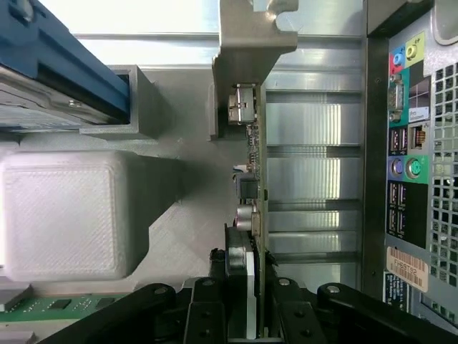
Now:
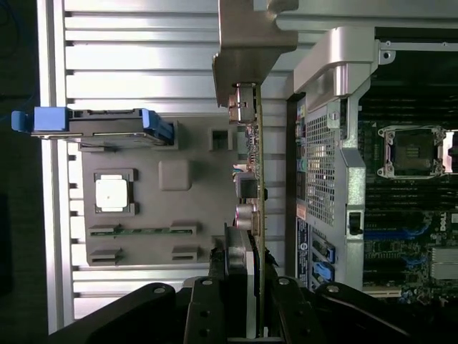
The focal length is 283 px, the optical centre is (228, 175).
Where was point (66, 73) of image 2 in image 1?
out of view
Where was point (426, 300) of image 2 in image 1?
out of view
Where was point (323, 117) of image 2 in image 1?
out of view
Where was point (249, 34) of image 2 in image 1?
moved
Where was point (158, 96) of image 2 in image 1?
[109, 32]
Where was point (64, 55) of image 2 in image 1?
out of view
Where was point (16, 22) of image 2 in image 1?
out of view
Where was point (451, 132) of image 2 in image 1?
out of view
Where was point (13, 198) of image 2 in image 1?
out of view
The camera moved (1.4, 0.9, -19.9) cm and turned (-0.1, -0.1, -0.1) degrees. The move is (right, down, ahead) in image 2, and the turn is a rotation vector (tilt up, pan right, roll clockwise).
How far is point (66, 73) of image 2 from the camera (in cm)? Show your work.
In image 1: out of view, so can't triangulate
Estimated depth ≈ 39.6 cm
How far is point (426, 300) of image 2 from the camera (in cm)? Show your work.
In image 1: out of view, so can't triangulate
Estimated depth ≈ 40.4 cm
